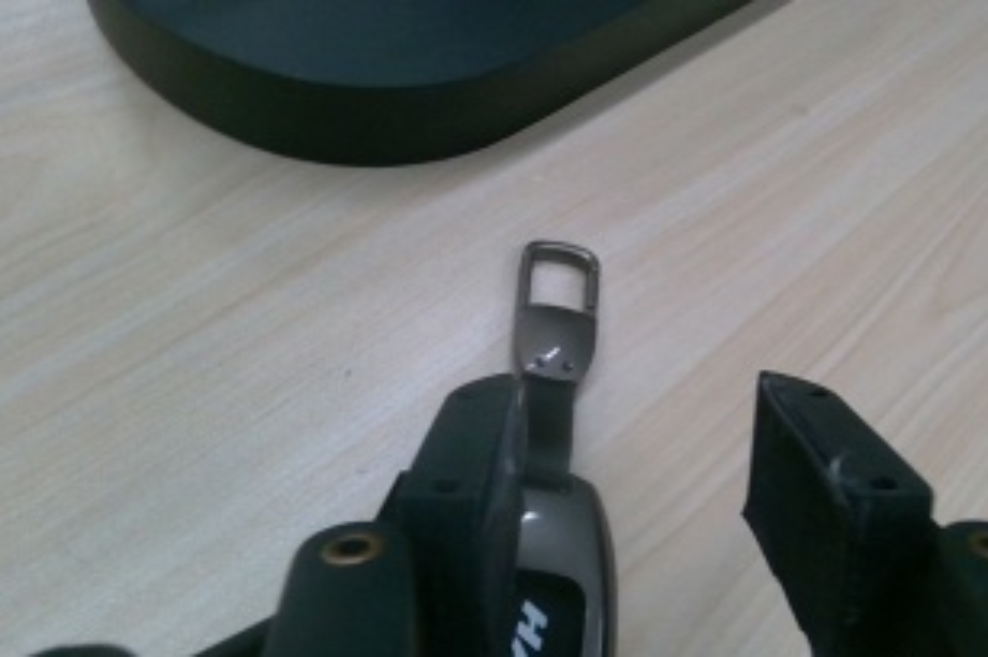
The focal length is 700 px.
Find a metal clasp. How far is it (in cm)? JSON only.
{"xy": [551, 330], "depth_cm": 17.5}
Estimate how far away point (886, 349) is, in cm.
20.6
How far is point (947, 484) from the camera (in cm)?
19.2
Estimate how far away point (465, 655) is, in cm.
7.6
